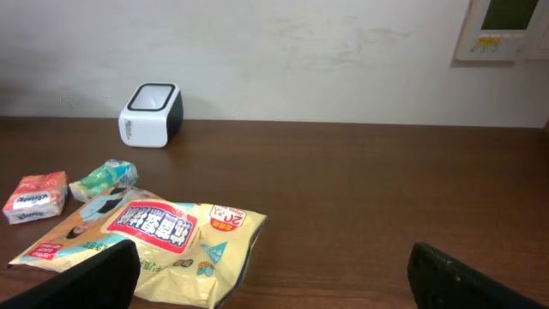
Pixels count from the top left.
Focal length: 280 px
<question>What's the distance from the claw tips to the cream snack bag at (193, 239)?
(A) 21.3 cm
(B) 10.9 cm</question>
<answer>(A)</answer>
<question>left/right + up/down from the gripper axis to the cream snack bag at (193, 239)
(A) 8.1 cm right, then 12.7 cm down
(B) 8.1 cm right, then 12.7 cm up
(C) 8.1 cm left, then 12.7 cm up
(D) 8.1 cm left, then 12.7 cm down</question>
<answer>(D)</answer>
